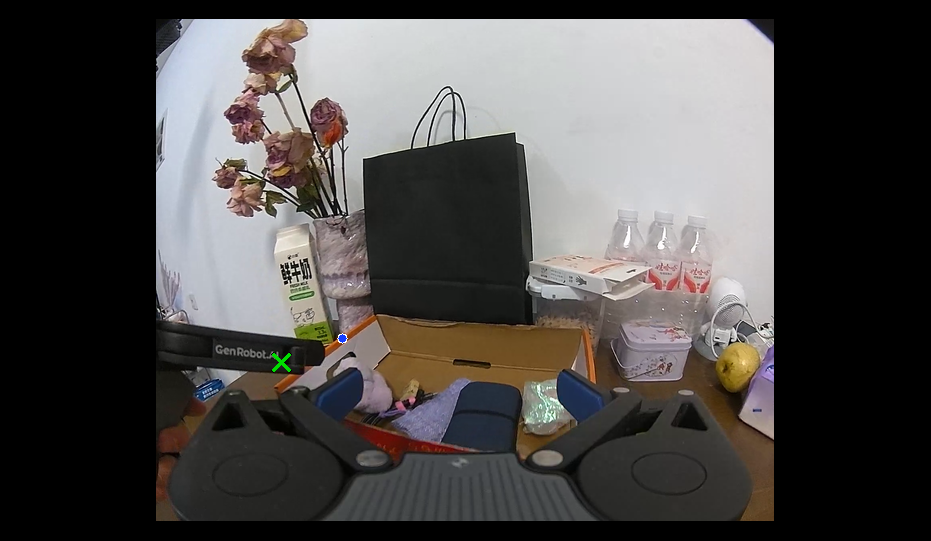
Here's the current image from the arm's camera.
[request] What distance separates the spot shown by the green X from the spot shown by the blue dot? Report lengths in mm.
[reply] 275 millimetres
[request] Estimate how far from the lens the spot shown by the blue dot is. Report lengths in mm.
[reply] 380 millimetres
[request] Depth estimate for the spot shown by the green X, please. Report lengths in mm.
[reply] 121 millimetres
